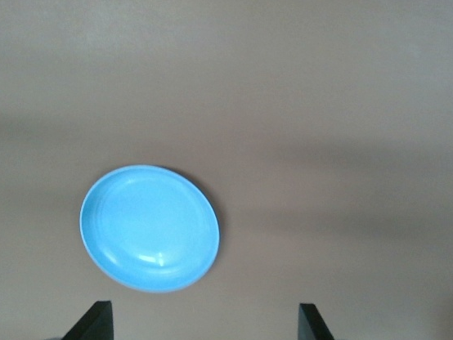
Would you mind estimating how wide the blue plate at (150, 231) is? 20 cm.
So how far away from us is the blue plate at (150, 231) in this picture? 47 cm.
